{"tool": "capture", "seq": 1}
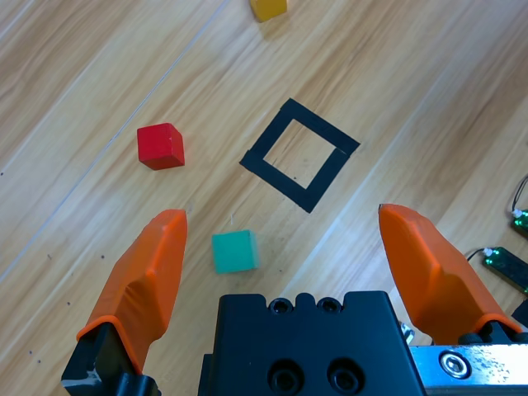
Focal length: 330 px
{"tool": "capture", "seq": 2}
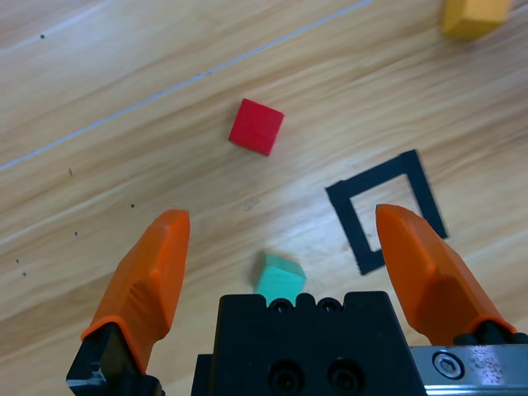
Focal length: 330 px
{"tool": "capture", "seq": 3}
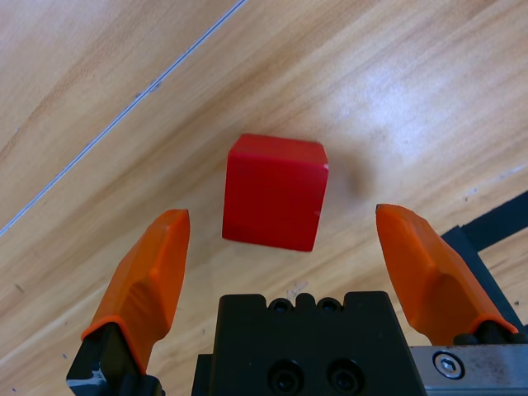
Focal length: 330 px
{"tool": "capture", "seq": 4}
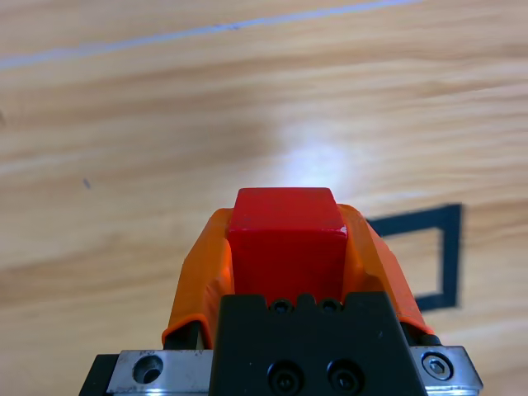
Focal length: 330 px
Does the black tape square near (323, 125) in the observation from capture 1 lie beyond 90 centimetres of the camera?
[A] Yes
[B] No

B

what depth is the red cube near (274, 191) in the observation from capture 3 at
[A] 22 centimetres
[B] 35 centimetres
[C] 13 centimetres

C

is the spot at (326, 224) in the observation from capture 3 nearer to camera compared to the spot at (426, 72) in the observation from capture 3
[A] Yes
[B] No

B

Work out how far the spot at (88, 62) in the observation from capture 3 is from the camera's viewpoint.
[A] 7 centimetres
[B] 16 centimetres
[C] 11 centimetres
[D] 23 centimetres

B

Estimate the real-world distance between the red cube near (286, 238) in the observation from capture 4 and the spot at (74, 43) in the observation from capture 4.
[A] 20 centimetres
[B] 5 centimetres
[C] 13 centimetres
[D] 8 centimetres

A

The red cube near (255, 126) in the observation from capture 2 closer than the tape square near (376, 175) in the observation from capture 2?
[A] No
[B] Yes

B

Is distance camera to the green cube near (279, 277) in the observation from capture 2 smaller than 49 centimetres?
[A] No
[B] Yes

B

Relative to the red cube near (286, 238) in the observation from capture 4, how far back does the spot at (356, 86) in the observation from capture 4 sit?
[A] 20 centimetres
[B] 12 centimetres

B

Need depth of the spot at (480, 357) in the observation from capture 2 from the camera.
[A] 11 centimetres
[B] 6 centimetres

B

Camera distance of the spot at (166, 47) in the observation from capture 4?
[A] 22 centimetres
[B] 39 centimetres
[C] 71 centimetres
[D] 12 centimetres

A

